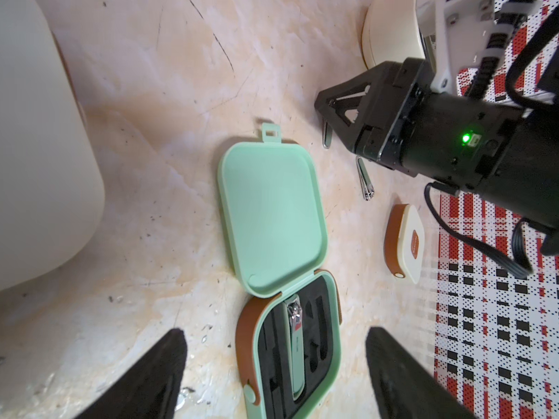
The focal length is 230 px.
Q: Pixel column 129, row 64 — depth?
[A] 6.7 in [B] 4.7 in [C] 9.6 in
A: B
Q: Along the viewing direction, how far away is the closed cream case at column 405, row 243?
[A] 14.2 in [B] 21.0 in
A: A
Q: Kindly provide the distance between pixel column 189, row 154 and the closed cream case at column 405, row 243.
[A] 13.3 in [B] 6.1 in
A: A
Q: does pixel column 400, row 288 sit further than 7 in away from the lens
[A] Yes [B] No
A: A
